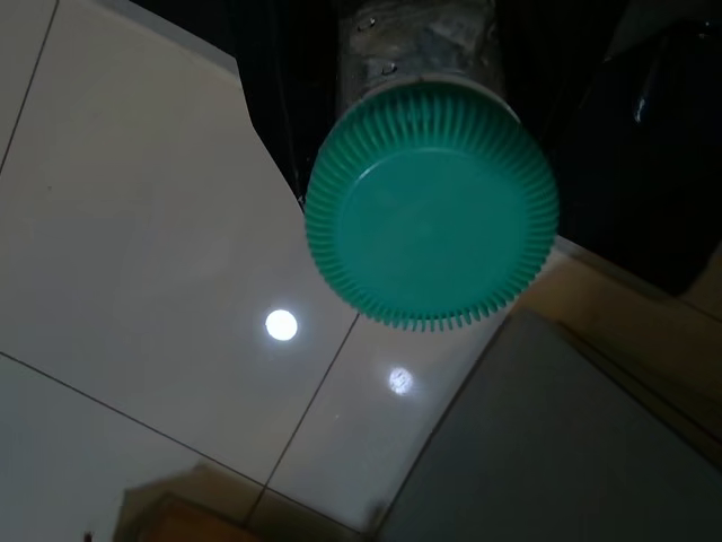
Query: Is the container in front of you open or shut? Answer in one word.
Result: Shut
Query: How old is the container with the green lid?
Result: I can't tell its age from the photo.
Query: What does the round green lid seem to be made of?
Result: Ribbed plastic
Query: Give the depth of the green-lidded jar at (432, 209) relative to the camera.
Result: About 6.2 cm.
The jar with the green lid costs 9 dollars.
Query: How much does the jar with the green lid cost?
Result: 9 dollars
